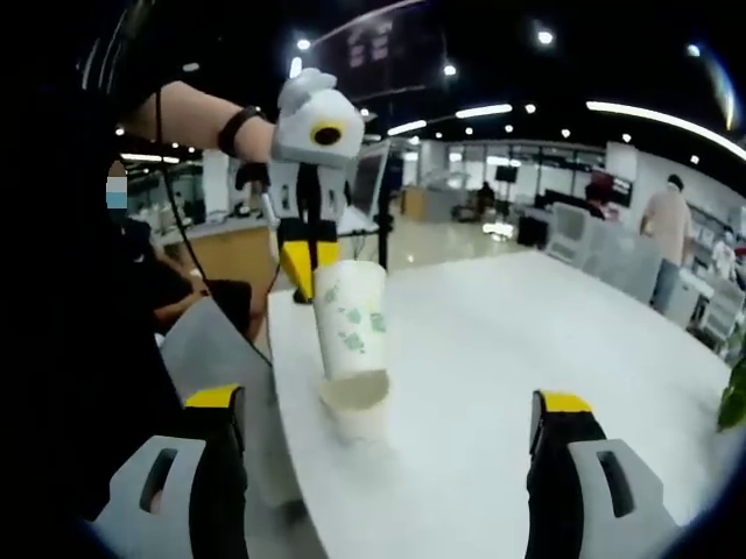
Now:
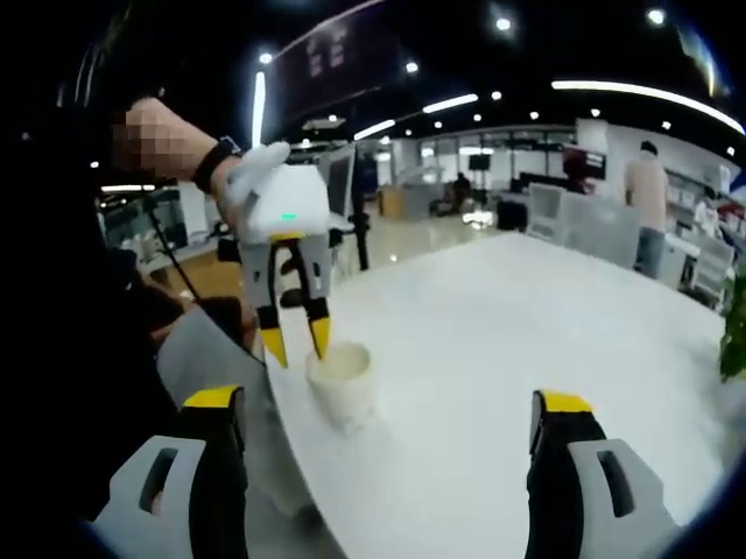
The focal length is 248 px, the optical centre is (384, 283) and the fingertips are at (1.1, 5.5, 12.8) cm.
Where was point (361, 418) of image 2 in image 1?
[367, 432]
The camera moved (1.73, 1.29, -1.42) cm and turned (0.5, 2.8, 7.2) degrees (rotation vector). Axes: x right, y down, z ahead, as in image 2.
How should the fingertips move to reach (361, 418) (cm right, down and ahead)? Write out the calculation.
Same point in image 1: (367, 432)
Lens distortion: too large to triangulate
Estimated depth ≈ 26.1 cm
Right of the camera ≈ -2.8 cm
Down from the camera ≈ 16.0 cm
From the fingertips = (right, down, depth) - fingertips = (-2.8, 16.0, 26.1) - (1.1, 5.5, 12.8) = (-3.9, 10.5, 13.3) cm
If I closed now, would that point be between the fingertips? no
